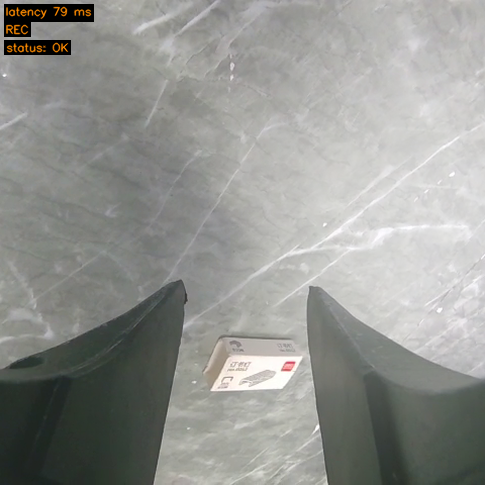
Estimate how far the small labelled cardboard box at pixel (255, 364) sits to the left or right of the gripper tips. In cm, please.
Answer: Right by 0.2 centimeters.
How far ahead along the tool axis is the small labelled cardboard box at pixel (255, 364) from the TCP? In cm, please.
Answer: 1.3 centimeters.
